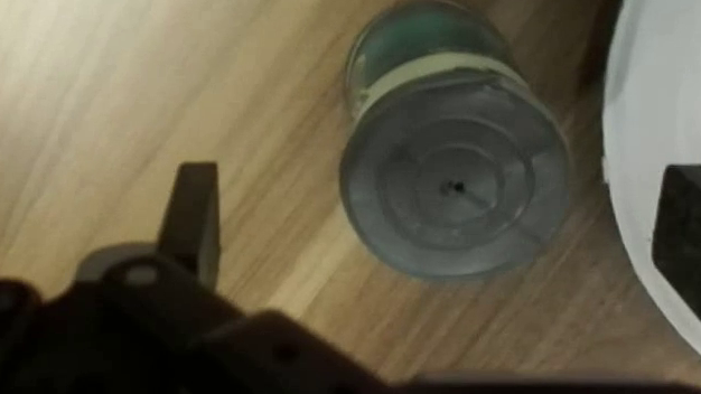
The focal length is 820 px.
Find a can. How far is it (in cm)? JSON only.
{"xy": [456, 176], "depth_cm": 15.9}
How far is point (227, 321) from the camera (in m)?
0.098
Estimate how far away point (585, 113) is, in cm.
22.1
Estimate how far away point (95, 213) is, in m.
0.243
